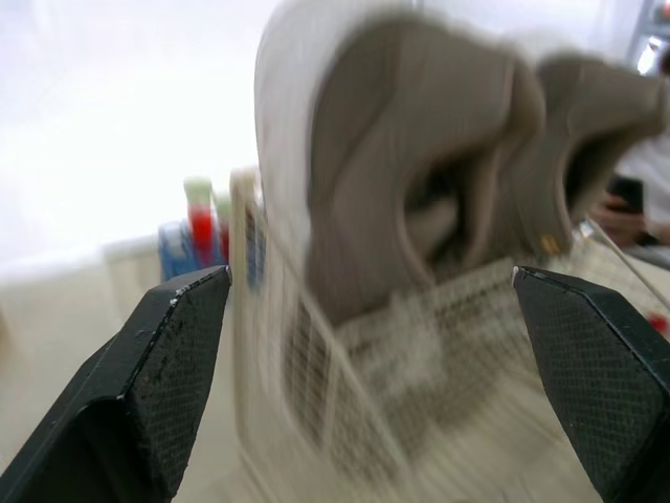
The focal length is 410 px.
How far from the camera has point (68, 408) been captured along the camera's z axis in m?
0.06

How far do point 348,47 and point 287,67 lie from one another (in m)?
0.03

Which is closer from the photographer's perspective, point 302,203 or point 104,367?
point 104,367

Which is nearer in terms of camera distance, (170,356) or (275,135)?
(170,356)

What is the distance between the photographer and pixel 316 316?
0.18 metres

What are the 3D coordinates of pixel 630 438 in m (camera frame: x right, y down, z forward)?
(0.045, 0.029, 0.062)

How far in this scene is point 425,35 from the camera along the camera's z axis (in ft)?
0.50

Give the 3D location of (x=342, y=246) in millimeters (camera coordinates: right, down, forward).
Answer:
(2, -1, 171)

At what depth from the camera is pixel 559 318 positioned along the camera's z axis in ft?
0.27

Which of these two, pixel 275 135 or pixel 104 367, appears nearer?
pixel 104 367

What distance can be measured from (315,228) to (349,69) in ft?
0.21

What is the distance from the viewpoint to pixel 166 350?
0.07 meters

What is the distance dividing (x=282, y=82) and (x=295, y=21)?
25 millimetres

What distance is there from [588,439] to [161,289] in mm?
81

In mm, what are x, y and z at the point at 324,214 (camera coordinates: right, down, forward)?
(-5, -15, 174)

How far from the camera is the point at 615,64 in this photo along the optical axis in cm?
22.9

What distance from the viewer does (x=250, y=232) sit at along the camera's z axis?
8.46 inches

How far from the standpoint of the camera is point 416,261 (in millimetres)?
165

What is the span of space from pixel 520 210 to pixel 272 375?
165 millimetres

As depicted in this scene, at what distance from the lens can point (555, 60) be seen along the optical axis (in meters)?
0.24

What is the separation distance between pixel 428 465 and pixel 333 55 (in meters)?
0.31
